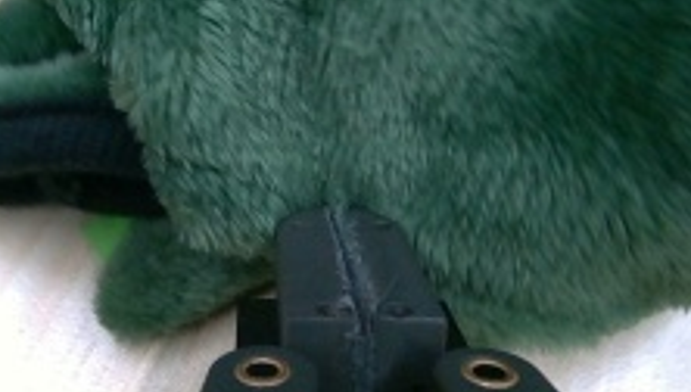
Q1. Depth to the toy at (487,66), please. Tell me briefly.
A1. Depth: 4.0 in.

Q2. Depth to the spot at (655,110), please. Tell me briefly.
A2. Depth: 3.8 in.

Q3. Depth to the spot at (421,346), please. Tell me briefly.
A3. Depth: 3.1 in.

